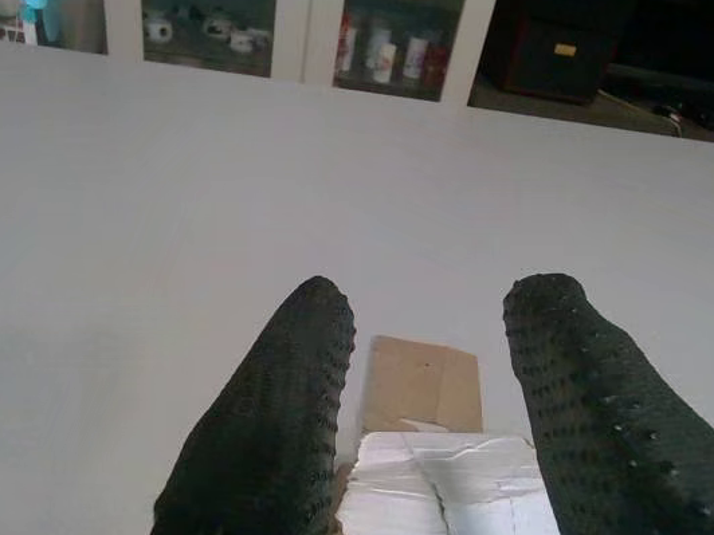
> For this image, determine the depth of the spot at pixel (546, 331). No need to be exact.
approx. 8 cm
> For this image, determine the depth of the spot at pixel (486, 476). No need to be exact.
approx. 19 cm
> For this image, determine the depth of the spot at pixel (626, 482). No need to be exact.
approx. 6 cm
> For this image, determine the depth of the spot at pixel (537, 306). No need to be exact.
approx. 9 cm
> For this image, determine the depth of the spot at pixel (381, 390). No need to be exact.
approx. 23 cm
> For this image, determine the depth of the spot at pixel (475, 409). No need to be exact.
approx. 23 cm
